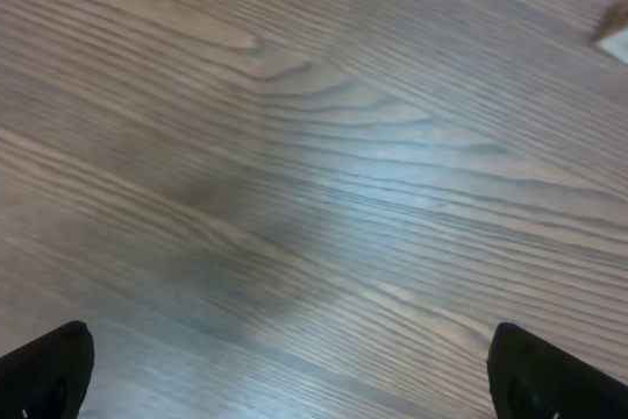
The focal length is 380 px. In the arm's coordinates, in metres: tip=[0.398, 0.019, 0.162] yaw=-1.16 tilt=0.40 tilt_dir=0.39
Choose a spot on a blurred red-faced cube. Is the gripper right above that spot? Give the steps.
Blurred red-faced cube: pixel (622, 42)
Going straight down, the gripper lands at: (281, 246)
Gap right in the image ~ 0.215 m
Gap up in the image ~ 0.135 m
Image right, in the arm's axes = (cos(yaw), sin(yaw)) = (cos(-1.16), sin(-1.16)) = (0.399, -0.917)
Image up, in the arm's axes = (-sin(yaw), cos(yaw)) = (0.917, 0.399)
Move = gap right * image right + gap up * image up = 0.215 * (0.399, -0.917) + 0.135 * (0.917, 0.399) = (0.210, -0.143) m
Target = tip + move = (0.398, 0.019) + (0.210, -0.143) = (0.608, -0.124) m
Length of the move = sqrt(0.210**2 + (-0.143)**2) = 0.254 m
Lined up (within 0.02 m)? 0.254 >= 0.02, so no
